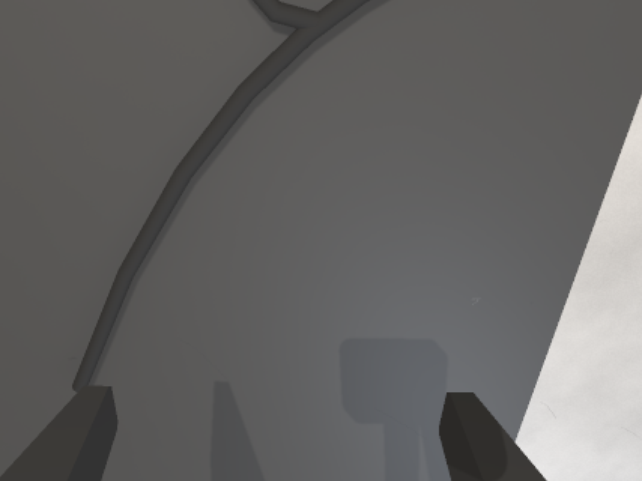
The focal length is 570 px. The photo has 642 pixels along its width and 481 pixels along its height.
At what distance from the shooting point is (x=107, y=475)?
26.9 cm

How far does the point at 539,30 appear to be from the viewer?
0.602ft

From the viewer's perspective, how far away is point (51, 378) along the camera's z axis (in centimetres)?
23.4

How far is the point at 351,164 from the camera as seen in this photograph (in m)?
0.199

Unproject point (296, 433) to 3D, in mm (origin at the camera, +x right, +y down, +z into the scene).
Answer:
(-12, 93, 267)

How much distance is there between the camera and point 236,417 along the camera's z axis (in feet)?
0.843

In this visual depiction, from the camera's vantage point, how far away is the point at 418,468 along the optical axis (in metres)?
0.288

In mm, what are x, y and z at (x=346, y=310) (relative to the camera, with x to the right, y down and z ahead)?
(10, 29, 232)

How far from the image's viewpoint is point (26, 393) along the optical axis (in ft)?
0.779

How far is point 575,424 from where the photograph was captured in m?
0.282

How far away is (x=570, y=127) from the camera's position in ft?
0.659
